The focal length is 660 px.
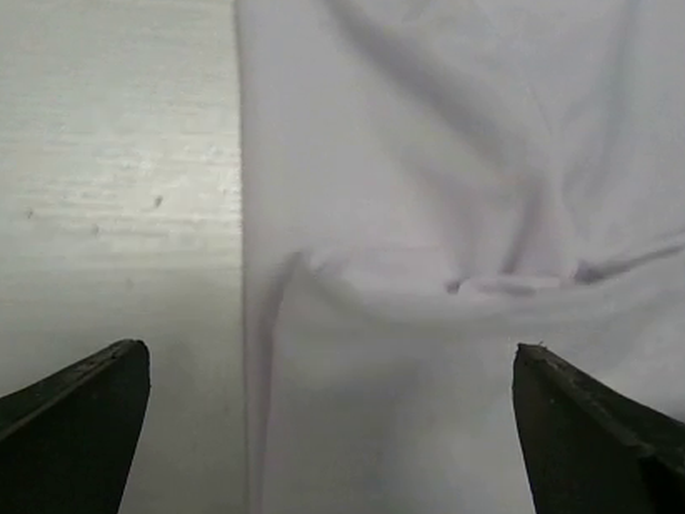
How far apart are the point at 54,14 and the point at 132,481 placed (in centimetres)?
14.2

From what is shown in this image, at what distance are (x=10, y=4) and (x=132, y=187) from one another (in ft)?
0.20

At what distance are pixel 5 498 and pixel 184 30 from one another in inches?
6.00

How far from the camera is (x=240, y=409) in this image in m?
0.21

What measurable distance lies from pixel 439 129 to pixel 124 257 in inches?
4.32

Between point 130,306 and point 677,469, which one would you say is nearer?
point 677,469

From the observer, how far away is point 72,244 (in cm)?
19.6

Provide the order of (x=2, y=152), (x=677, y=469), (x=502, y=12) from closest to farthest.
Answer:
1. (x=677, y=469)
2. (x=2, y=152)
3. (x=502, y=12)

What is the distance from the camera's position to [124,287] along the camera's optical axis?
19.9cm

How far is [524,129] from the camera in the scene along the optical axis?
0.23 m

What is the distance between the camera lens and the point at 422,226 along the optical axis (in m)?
0.22

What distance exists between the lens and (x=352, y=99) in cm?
21.4

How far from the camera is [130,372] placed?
0.14 meters

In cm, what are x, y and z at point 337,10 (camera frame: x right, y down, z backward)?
(-0.2, -7.9, -21.3)

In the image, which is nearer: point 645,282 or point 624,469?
point 624,469

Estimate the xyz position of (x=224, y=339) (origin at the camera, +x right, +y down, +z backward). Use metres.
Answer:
(-0.037, 0.026, -0.205)

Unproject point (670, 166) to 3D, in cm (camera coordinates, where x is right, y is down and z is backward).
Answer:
(12.1, -3.3, -24.1)

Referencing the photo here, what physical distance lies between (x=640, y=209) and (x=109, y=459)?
19.9 cm

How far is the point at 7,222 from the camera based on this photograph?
0.630ft

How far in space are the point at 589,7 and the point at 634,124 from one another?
1.75 inches

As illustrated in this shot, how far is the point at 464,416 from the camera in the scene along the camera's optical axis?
0.731ft

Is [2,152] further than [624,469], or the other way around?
[2,152]

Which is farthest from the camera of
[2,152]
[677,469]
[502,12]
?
[502,12]
